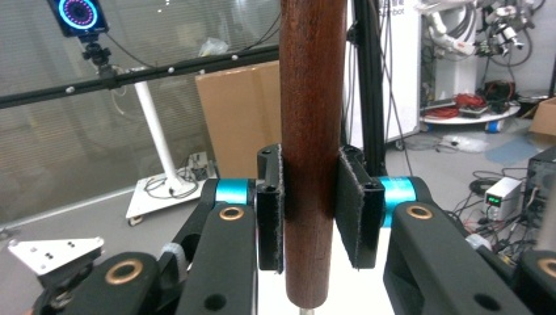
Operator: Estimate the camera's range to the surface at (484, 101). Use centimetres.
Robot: 253.0 centimetres
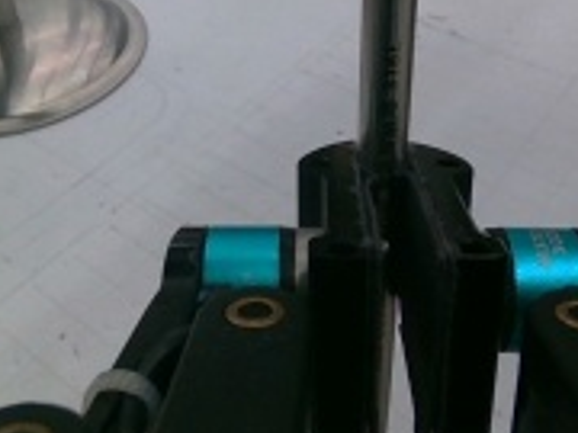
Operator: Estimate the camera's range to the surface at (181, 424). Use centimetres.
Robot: 5.9 centimetres
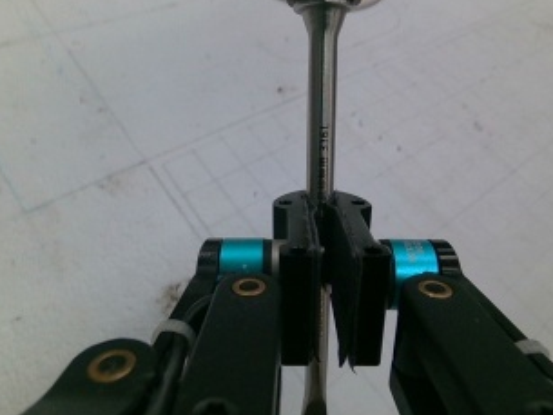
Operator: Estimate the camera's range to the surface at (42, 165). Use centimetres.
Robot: 21.0 centimetres
